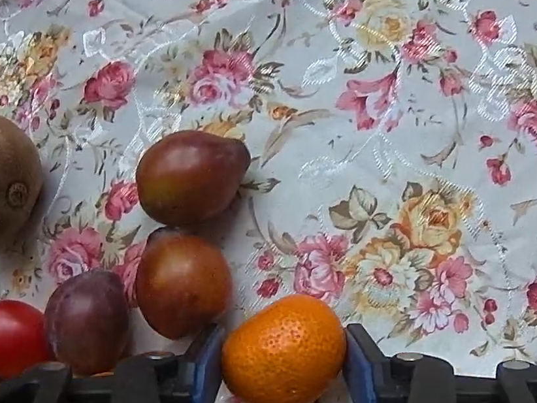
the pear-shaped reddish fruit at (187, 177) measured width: 3.7 centimeters
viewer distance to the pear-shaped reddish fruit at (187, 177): 16.3 centimeters
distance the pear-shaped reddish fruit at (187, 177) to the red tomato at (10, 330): 9.4 centimeters
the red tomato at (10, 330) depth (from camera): 16.5 centimeters
